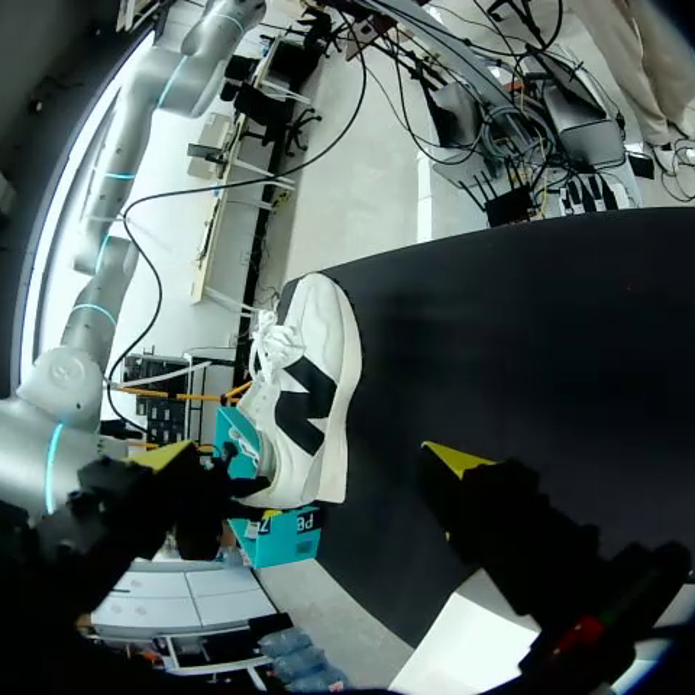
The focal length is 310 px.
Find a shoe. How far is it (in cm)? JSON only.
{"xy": [304, 361], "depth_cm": 33.2}
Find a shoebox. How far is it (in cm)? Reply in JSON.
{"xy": [285, 536], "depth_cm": 55.3}
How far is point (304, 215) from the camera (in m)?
2.66
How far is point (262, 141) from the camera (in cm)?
285.5
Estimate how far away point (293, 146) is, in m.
3.12
